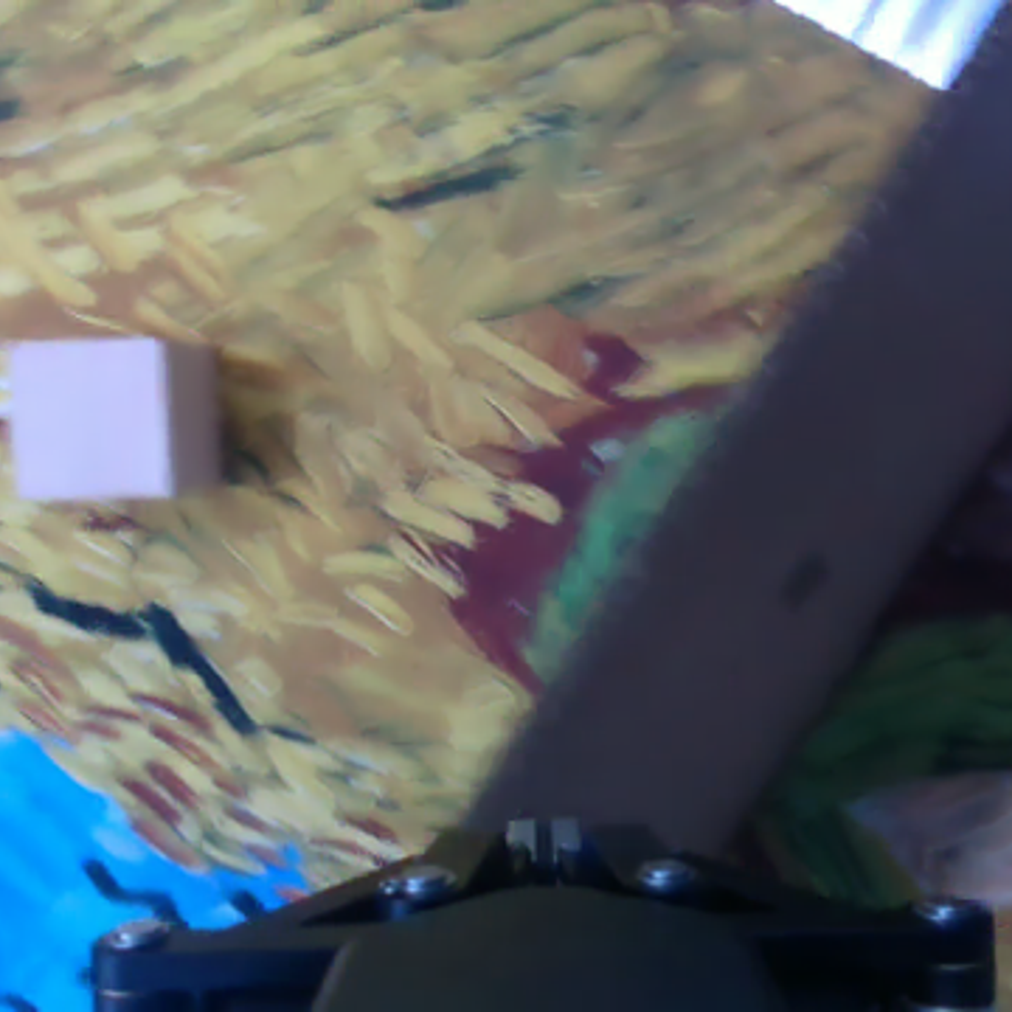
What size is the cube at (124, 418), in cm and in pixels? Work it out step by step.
True size ≈ 7.7 cm
Opposite edges: (12, 418), (217, 418)
Size in pixels = 217 - 12 = 205 px
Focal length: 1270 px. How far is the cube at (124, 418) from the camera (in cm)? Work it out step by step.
Distance = focal length * true size / size in pixels = 1270 * 7.7 / 205 = 47.7 cm
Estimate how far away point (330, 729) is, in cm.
54.3
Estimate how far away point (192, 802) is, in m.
0.548
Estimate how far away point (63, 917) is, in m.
0.555
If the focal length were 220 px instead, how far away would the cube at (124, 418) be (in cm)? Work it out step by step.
Distance = focal length * true size / size in pixels = 220 * 7.7 / 205 = 8.3 cm
